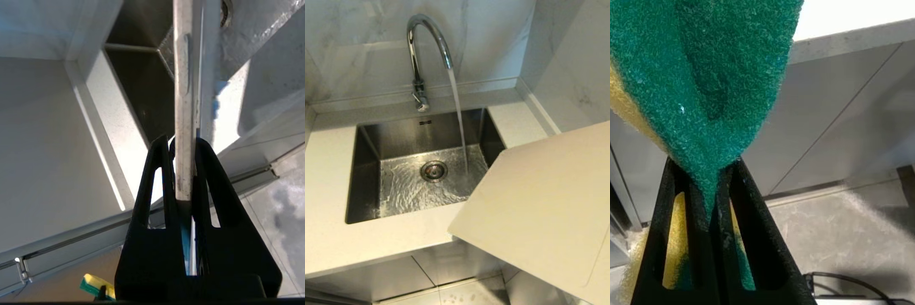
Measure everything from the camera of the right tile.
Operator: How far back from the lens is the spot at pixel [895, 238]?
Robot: 123.5 cm
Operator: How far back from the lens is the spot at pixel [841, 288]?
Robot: 115.4 cm
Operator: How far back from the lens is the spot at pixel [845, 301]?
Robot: 90.2 cm
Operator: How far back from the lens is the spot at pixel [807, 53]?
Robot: 39.1 cm
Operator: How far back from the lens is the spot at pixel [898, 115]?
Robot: 74.0 cm
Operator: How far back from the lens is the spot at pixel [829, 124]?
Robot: 68.9 cm
